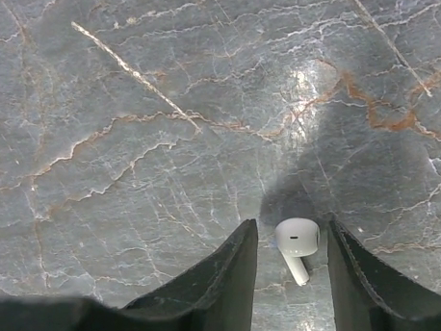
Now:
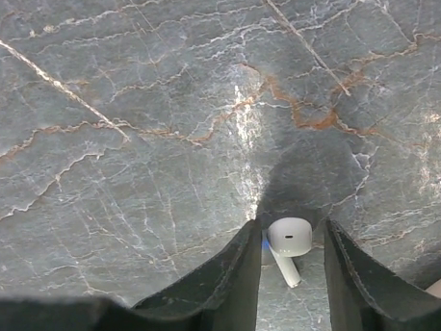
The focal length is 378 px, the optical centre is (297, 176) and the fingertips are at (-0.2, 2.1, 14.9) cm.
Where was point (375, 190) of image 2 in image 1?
out of view
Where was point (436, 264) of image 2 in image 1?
out of view
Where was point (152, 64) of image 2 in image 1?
[227, 58]
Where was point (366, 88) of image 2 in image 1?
out of view
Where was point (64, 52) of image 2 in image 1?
[144, 44]
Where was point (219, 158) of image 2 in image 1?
[288, 154]
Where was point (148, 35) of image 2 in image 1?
[226, 28]
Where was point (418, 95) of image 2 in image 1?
out of view
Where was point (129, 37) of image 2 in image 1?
[207, 29]
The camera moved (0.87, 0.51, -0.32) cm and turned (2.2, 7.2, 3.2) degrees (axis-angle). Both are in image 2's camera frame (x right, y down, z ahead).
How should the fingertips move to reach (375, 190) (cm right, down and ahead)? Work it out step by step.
Match in image 1: out of view, so can't triangulate
Depth by eye ≈ 14.6 cm
Right of the camera = (x - centre x) × depth / focal length = (375 - 297) × 14.6 / 378 = 3.0 cm
Down from the camera = (y - centre y) × depth / focal length = (190 - 176) × 14.6 / 378 = 0.5 cm
From the fingertips = (right, down, depth) - fingertips = (3.0, 0.5, 14.6) - (-0.2, 2.1, 14.9) = (3.2, -1.6, -0.3) cm
Between the fingers? maybe
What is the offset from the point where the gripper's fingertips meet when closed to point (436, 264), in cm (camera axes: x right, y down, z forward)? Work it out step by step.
Match in image 1: out of view, so can't triangulate
Depth by eye ≈ 15.1 cm
Right of the camera = (x - centre x) × depth / focal length = (436 - 297) × 15.1 / 378 = 5.6 cm
Down from the camera = (y - centre y) × depth / focal length = (264 - 176) × 15.1 / 378 = 3.5 cm
From the fingertips = (right, down, depth) - fingertips = (5.6, 3.5, 15.1) - (-0.2, 2.1, 14.9) = (5.8, 1.4, 0.2) cm
Between the fingers? no
